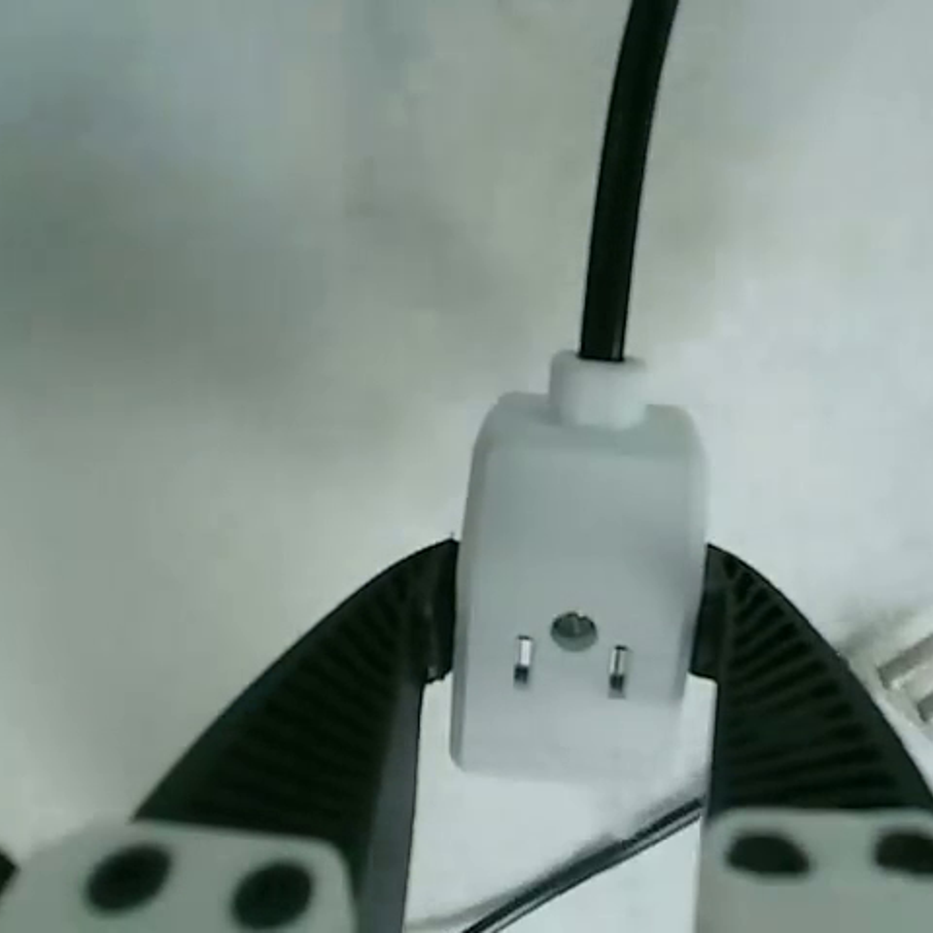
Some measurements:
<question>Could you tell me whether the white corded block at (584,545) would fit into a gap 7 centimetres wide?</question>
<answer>yes</answer>
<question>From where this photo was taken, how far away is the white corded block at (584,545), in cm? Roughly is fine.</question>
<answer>12 centimetres</answer>
